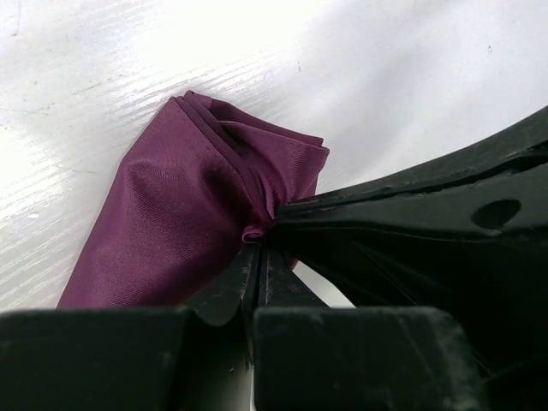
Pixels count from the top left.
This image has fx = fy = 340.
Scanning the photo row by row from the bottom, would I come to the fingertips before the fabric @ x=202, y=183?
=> Yes.
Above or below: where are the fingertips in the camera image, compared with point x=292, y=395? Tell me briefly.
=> In the camera image, the fingertips are above point x=292, y=395.
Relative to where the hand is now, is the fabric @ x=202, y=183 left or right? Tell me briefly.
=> Left, as far as I can tell.
